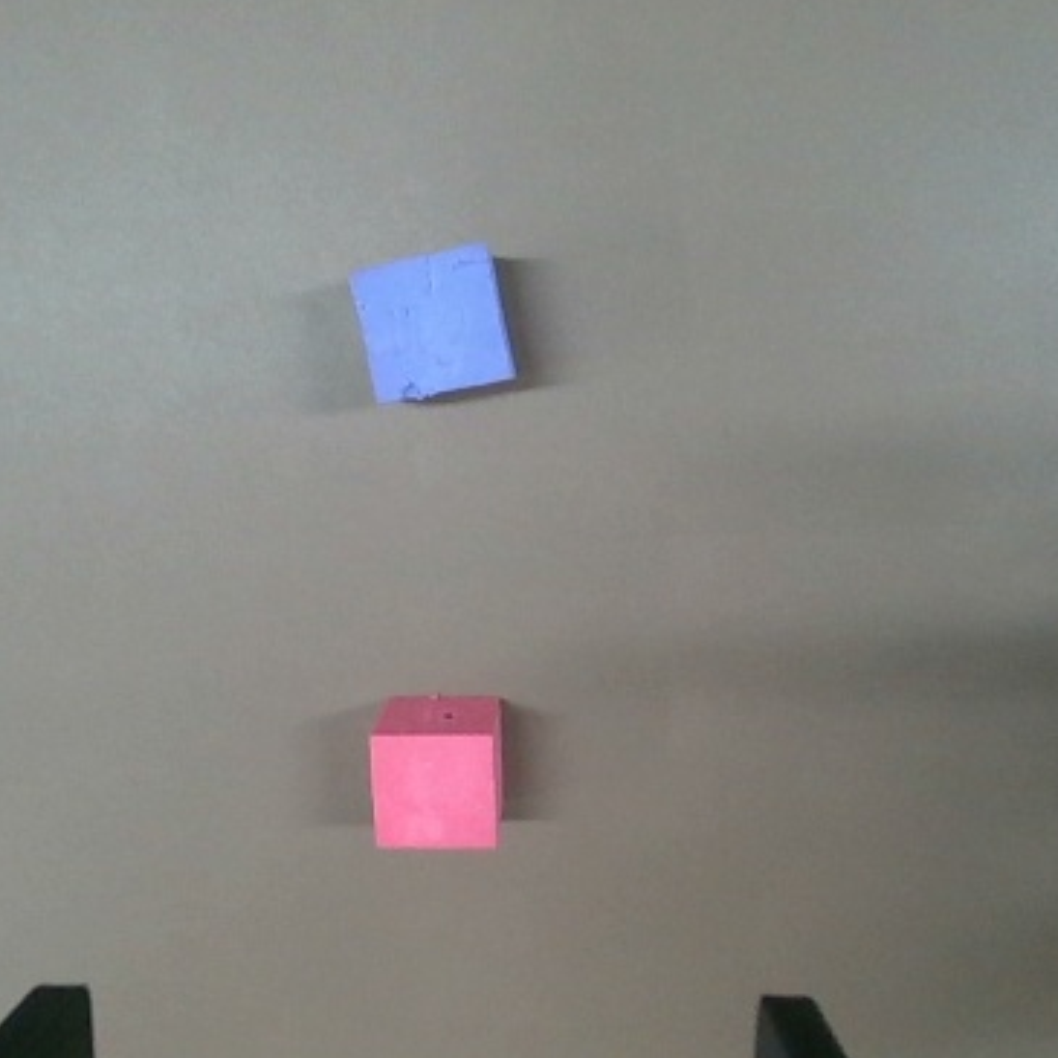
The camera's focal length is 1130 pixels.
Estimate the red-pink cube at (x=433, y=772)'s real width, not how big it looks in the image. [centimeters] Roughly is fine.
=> Somewhere near 6 cm.
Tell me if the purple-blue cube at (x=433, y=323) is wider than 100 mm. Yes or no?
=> No.
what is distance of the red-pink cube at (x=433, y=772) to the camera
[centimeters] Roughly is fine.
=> Its depth is about 54 cm.
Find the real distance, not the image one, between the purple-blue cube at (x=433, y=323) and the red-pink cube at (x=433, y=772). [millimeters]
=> Best guess: 209 mm.
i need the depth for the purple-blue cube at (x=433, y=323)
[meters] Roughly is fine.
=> Depth: 0.49 m.
